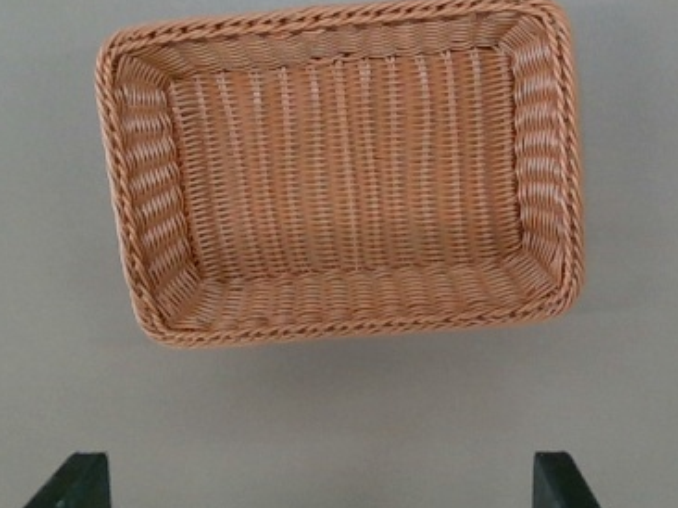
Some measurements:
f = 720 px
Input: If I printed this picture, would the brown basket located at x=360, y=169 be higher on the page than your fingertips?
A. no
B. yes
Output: B
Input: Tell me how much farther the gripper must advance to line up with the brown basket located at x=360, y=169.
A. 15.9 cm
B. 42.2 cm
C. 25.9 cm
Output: B
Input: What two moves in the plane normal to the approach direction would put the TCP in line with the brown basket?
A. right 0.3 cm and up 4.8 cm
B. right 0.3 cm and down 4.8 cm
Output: A
